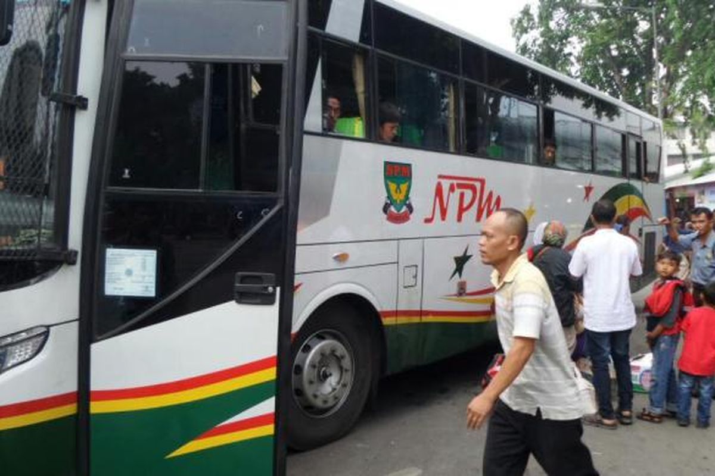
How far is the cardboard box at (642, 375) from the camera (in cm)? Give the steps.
Edges: (641, 353), (639, 393)
Real span ~ 36.5 cm
Span in pixels = sqrt((641 - 639)**2 + (393 - 353)**2) = 40 px
Focal length ~ 660 px
Depth = focal length * real span / span in pixels = 660 * 36.5 / 40 = 602.2 cm
